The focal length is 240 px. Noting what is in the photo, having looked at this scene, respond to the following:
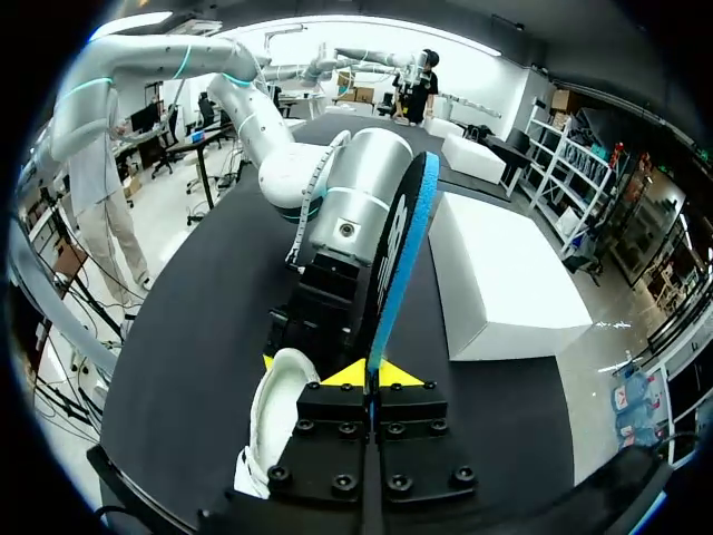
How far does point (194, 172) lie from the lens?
93.22 inches

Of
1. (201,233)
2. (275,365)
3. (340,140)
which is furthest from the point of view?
(201,233)

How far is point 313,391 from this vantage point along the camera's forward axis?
0.272 feet

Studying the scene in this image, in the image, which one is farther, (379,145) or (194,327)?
(194,327)

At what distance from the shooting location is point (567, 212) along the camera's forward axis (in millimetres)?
2309

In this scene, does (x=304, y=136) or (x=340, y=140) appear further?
(x=304, y=136)

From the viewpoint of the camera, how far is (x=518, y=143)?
3059mm

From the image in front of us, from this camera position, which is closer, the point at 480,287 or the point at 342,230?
the point at 342,230

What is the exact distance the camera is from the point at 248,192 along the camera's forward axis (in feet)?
2.252

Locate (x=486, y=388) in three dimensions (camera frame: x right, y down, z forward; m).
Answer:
(0.209, 0.212, 0.361)

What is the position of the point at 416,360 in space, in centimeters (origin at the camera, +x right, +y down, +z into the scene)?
(7.5, 15.2, 38.8)

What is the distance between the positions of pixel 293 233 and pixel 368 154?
0.357 metres

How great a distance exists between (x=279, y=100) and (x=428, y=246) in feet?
13.410

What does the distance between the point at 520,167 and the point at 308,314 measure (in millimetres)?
3550

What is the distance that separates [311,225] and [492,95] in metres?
4.603

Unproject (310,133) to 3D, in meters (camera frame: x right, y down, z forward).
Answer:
(-0.402, -0.898, 1.258)

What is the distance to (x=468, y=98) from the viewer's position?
121.66 inches

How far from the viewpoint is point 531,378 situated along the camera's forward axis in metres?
0.379

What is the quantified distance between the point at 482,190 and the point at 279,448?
1.261 m

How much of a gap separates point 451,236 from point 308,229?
0.358 meters

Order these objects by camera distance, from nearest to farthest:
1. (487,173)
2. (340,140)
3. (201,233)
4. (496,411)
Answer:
(340,140) → (496,411) → (201,233) → (487,173)

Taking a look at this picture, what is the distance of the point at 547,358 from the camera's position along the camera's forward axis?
0.416m

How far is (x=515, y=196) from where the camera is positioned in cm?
329.9
